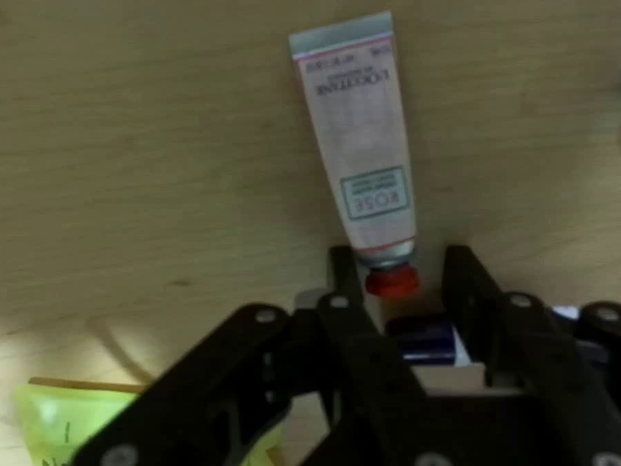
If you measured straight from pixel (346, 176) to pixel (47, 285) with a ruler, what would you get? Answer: Roughly 4.4 in.
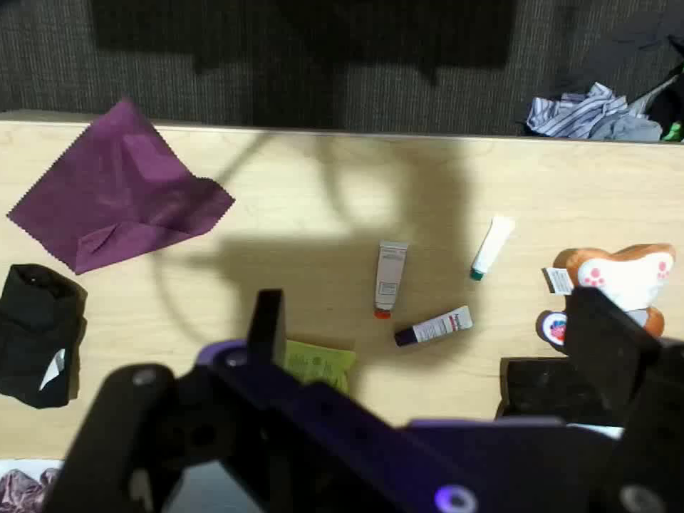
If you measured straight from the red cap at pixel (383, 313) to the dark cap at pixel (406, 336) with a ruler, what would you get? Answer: Roughly 1.3 in.
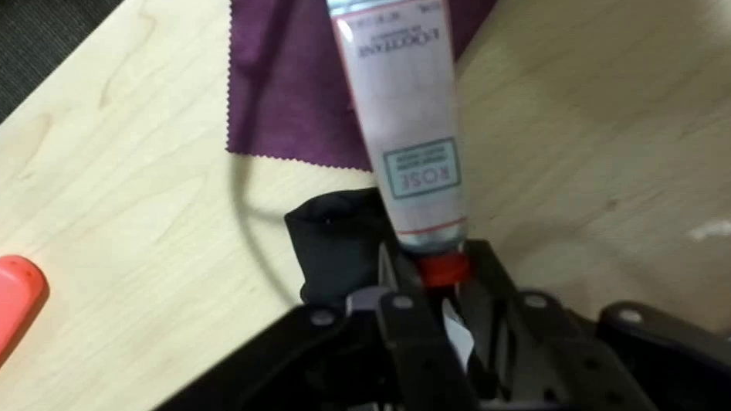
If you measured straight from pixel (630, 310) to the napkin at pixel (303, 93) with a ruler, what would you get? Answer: Roughly 8.1 in.
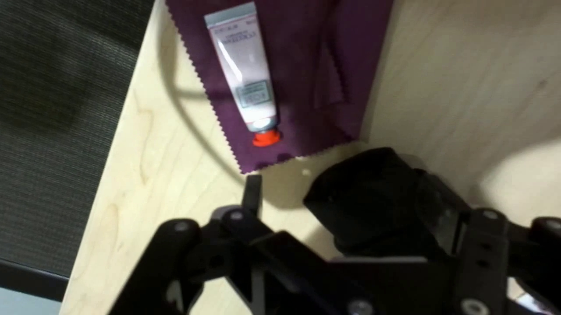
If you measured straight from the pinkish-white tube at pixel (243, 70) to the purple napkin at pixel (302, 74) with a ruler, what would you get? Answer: Roughly 1.4 in.
